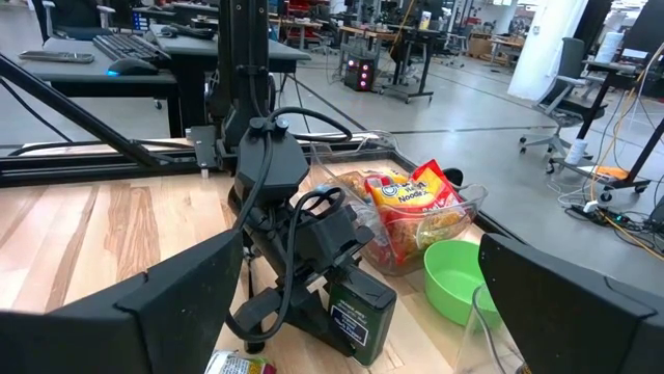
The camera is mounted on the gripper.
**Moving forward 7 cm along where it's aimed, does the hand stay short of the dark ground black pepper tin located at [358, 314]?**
yes

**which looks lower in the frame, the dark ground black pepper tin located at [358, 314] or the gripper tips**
the dark ground black pepper tin located at [358, 314]

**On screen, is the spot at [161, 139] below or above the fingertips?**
above

